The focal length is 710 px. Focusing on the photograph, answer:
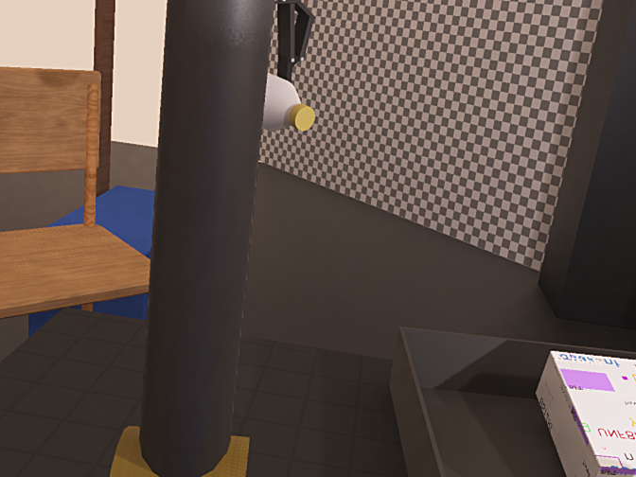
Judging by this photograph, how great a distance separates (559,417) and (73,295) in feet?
3.341

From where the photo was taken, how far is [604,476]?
61.7 centimetres

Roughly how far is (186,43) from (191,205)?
0.083 meters

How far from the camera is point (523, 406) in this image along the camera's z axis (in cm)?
81.0

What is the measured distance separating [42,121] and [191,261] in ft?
4.703

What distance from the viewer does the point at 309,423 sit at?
2.398ft

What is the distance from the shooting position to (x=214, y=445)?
0.420 meters

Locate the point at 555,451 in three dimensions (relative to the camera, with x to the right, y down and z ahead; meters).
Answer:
(0.245, 0.220, 0.729)

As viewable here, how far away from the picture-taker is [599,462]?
615 mm

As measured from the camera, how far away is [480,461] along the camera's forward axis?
69.6 cm

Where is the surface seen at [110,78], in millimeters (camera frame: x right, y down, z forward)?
(-737, -569, 2500)

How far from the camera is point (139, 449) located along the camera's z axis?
42.9 centimetres

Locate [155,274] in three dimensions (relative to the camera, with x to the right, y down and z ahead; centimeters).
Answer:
(-9.1, 2.0, 39.5)

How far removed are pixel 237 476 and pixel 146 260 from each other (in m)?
1.260

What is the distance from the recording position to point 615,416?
26.37 inches

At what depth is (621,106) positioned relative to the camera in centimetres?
258.6
